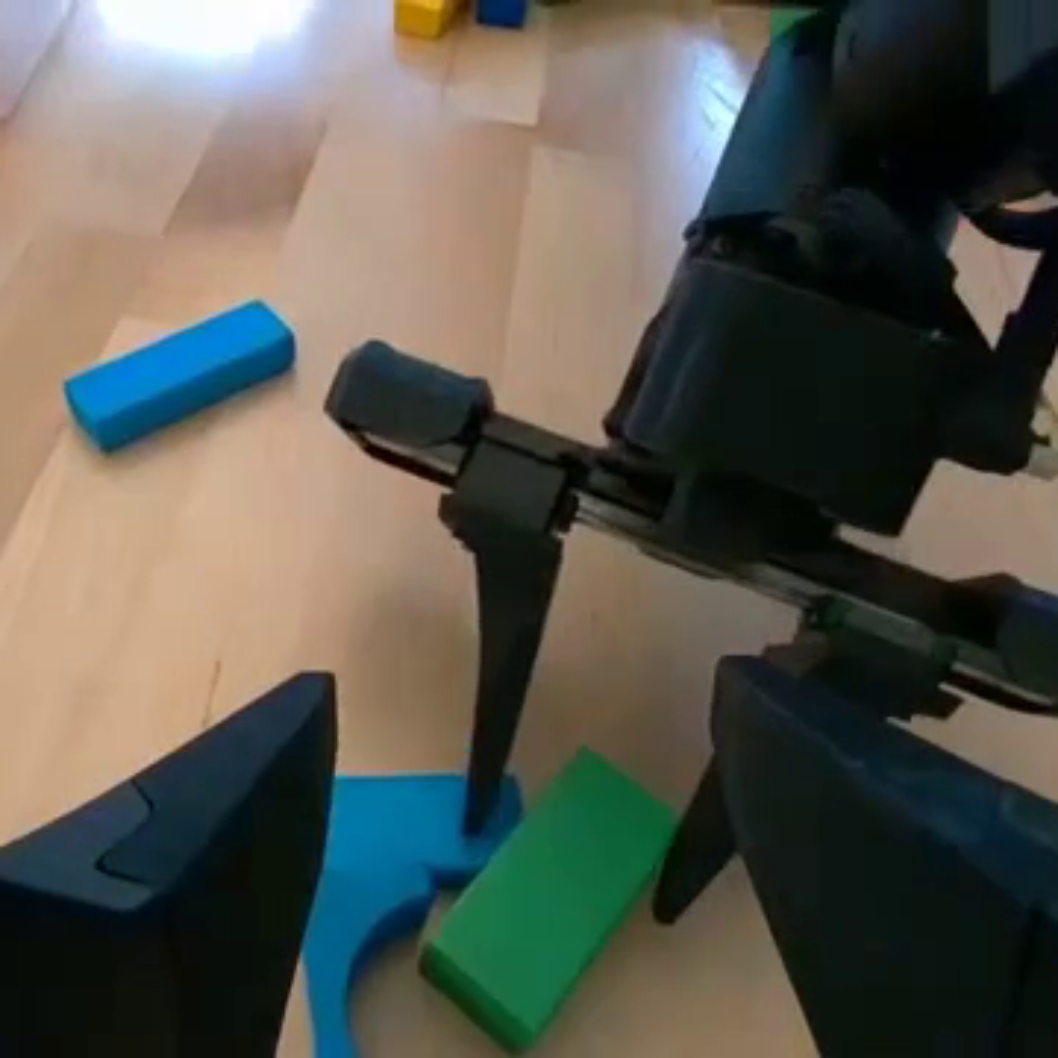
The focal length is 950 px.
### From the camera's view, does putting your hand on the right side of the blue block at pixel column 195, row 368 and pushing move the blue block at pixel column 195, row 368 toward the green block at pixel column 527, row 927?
no

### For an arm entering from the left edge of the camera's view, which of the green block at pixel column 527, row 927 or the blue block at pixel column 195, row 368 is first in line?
the blue block

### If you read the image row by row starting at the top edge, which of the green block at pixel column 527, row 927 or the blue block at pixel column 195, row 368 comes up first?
the blue block

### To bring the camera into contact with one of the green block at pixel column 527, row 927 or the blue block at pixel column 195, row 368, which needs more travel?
the blue block

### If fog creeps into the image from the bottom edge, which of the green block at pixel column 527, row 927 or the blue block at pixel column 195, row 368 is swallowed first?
the green block

